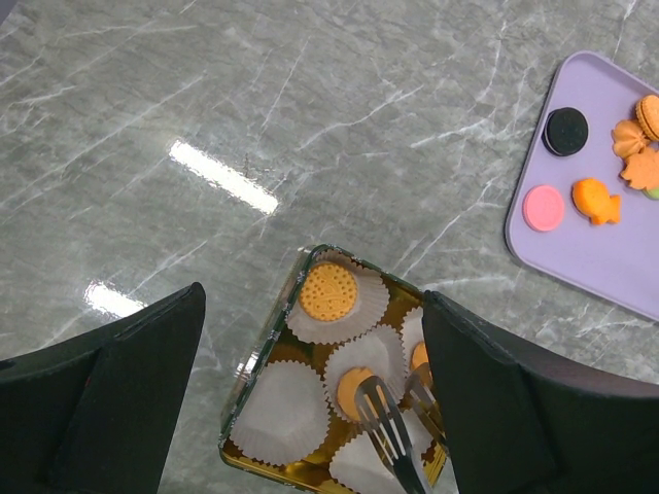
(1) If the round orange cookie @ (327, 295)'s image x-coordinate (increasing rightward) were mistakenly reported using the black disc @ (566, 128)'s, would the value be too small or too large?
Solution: Too large.
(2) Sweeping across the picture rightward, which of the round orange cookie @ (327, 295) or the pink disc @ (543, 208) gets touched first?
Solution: The round orange cookie.
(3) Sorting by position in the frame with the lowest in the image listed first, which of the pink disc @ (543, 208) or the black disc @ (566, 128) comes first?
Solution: The pink disc.
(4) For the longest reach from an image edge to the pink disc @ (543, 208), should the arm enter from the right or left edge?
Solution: Left.
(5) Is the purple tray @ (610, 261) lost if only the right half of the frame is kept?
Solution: No.
